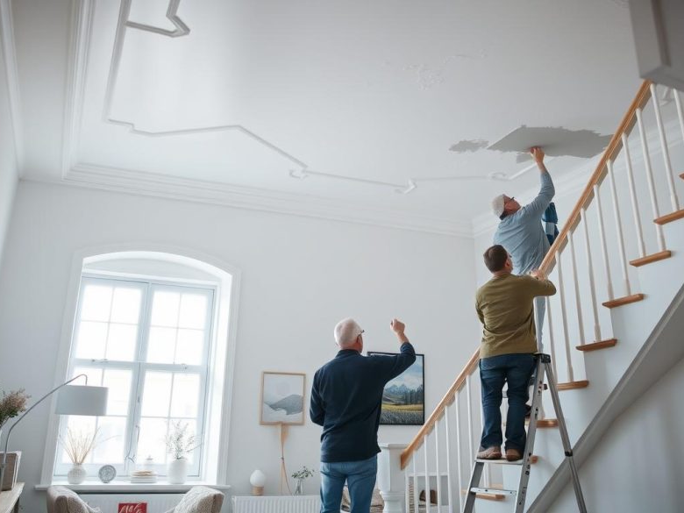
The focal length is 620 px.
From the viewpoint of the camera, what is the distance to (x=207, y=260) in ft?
20.6

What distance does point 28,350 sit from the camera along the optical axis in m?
5.52

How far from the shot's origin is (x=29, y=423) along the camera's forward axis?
534cm

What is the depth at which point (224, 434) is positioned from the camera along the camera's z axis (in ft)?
19.3

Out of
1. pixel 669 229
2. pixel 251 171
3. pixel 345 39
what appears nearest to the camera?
pixel 669 229

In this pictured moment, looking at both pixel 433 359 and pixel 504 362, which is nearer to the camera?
pixel 504 362

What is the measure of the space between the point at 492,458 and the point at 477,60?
256 centimetres

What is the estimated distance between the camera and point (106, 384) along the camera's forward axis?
19.7 feet

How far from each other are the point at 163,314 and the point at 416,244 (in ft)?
9.55

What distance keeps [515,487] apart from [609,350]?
98 cm

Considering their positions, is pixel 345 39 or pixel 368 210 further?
pixel 368 210

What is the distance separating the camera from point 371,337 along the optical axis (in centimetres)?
668

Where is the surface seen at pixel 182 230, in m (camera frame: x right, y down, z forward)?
(-1.61, -0.27, 6.30)

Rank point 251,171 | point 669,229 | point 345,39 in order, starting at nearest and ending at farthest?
point 669,229 → point 345,39 → point 251,171

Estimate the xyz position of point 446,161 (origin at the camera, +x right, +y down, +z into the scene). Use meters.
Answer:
(0.98, -0.88, 5.81)

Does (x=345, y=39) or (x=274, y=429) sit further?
(x=274, y=429)

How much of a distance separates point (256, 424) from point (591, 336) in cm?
320

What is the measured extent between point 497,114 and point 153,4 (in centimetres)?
266

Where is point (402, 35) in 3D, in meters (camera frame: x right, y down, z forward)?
(0.39, -1.40, 3.95)

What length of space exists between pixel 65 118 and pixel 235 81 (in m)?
1.48

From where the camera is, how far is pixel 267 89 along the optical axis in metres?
4.58

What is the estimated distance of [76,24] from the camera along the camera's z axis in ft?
12.3

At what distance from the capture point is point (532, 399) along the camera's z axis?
3.31 meters
